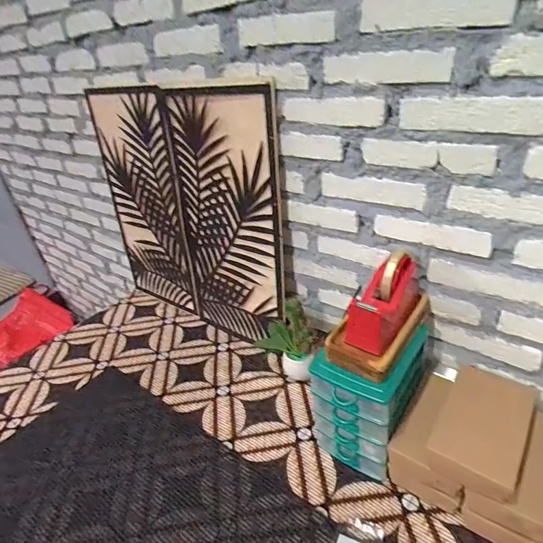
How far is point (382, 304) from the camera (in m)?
0.573
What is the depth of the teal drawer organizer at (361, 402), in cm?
67.5
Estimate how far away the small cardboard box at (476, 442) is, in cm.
55.7
